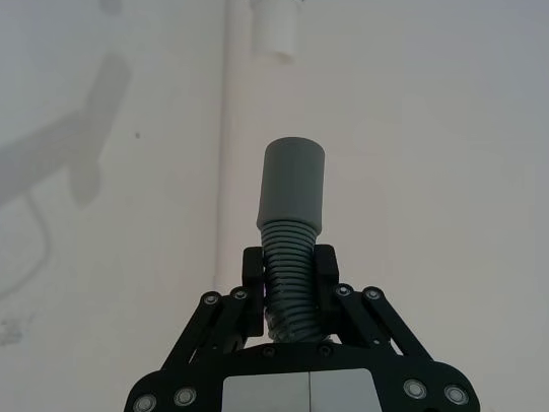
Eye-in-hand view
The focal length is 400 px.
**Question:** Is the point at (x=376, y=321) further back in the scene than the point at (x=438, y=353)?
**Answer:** no

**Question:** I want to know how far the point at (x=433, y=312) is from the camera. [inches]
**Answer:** 16.2 inches

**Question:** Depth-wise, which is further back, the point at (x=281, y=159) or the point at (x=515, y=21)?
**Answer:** the point at (x=515, y=21)

